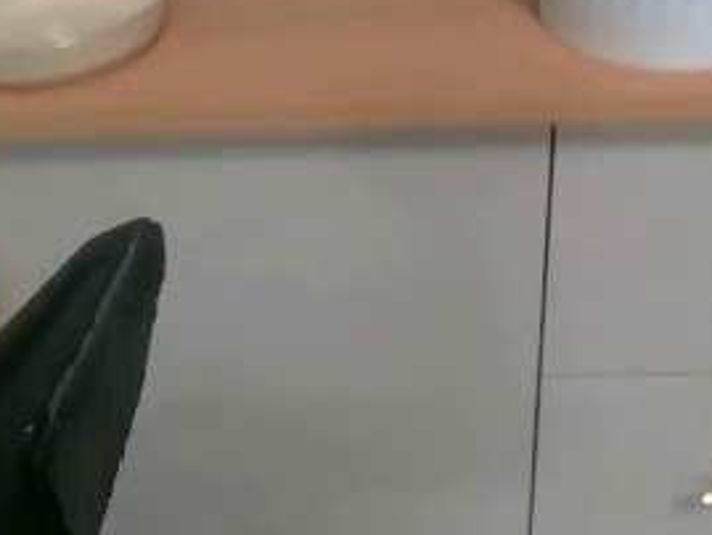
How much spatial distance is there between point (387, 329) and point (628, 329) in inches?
6.42

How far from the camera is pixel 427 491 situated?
0.72 meters

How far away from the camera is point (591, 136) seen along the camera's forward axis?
0.47 metres

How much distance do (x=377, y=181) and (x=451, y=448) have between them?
0.27 meters

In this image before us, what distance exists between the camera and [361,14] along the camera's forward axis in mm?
527

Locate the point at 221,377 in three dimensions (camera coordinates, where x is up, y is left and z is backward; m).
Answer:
(-0.080, 0.096, -0.637)

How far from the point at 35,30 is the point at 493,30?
0.28m

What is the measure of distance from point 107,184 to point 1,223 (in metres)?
0.08

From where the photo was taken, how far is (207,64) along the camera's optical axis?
0.50 meters

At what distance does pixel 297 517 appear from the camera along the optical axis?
2.534ft

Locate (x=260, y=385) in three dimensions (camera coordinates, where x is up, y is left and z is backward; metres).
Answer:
(-0.086, 0.068, -0.640)

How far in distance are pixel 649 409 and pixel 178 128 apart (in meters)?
0.39

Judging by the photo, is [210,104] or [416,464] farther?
[416,464]

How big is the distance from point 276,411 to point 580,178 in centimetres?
30.2

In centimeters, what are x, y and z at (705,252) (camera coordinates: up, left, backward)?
(0.9, -21.9, -51.9)

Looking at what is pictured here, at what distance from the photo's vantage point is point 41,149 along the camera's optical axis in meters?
0.50

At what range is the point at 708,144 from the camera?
464mm

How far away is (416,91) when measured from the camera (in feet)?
1.49

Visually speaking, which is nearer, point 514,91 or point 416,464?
point 514,91

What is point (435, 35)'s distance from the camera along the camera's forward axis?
497 mm

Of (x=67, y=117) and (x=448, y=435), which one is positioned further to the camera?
(x=448, y=435)
